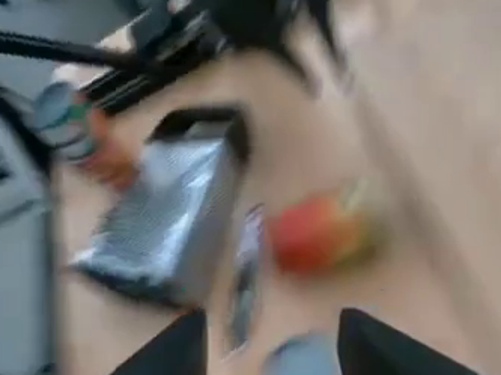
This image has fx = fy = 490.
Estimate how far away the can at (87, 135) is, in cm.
55.5
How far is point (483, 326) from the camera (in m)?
0.382
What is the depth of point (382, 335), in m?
0.088
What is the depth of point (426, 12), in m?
0.480
